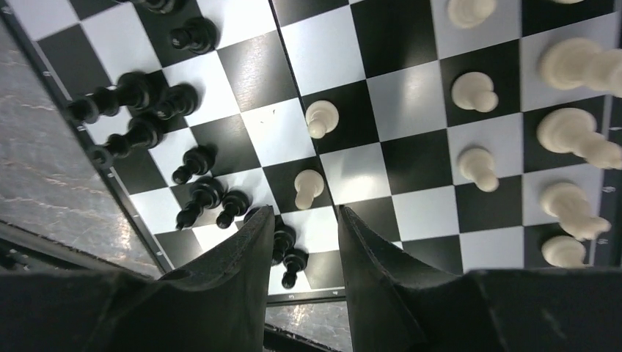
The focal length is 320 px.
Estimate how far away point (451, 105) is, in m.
0.14
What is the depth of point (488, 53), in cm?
13.1
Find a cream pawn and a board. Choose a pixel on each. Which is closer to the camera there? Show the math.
Cream pawn: pixel (307, 188), depth ≈ 16.8 cm
Board: pixel (407, 100), depth ≈ 14.5 cm
Compare the depths: 14.5 < 16.8
Answer: board
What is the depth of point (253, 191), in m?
0.18
